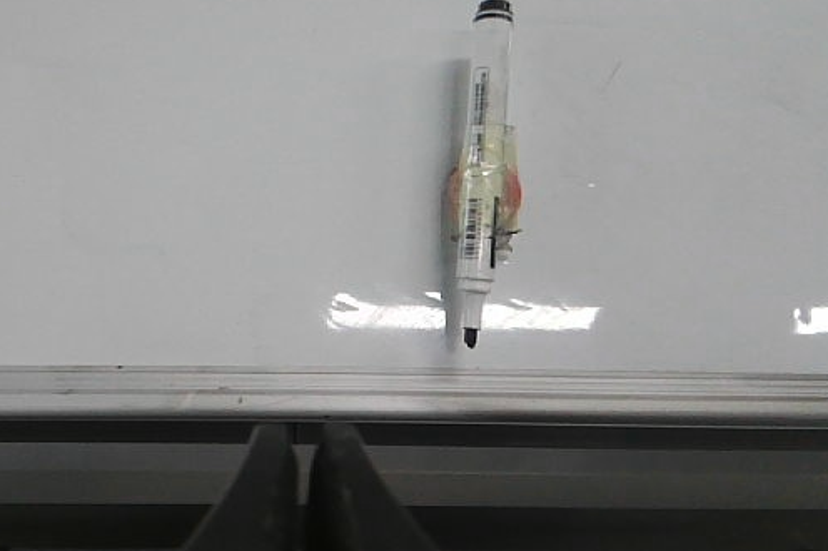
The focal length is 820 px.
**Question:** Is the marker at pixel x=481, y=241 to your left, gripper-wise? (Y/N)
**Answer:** N

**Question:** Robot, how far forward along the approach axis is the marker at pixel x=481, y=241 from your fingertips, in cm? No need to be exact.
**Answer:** 19 centimetres more.

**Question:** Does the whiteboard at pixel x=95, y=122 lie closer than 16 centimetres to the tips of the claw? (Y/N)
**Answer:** N

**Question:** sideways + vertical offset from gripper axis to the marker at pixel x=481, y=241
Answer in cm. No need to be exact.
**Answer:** Shift 7 centimetres to the right and 3 centimetres down.

